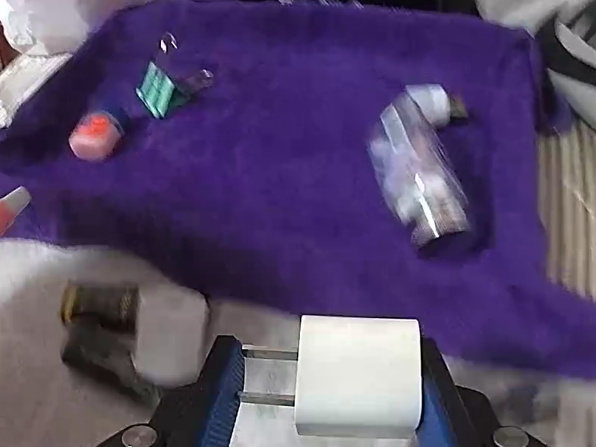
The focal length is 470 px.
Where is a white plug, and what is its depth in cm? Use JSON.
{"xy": [360, 377], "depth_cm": 9.8}
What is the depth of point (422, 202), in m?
0.203
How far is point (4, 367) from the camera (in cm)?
19.6
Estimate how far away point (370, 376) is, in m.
0.099
